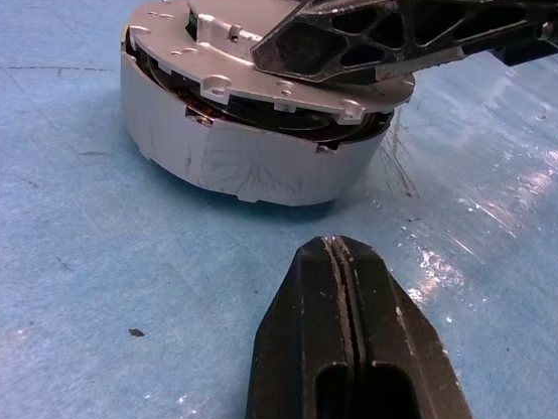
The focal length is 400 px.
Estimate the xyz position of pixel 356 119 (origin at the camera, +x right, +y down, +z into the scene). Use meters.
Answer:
(0.020, -0.023, 0.102)

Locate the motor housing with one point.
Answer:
[238, 158]

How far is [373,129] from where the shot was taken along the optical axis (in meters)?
0.12

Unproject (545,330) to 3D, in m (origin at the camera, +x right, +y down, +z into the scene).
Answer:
(0.088, 0.040, 0.126)

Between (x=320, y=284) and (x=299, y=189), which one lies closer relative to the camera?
(x=320, y=284)

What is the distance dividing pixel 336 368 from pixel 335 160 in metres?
0.07

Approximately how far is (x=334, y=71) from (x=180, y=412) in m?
0.09

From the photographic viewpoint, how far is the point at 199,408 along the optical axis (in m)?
0.08

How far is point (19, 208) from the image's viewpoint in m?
0.10

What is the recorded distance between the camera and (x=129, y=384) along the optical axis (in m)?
0.08

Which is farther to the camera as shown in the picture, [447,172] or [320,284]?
[447,172]

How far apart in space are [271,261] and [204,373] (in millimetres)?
38

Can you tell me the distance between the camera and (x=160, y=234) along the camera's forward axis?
11.0 cm

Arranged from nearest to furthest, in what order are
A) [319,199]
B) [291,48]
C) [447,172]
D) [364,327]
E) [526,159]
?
[364,327] → [291,48] → [319,199] → [447,172] → [526,159]

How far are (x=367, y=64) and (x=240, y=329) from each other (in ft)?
0.23

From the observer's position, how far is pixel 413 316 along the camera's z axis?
0.07m

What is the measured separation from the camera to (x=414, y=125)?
8.14 inches

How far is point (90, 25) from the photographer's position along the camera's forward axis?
190mm
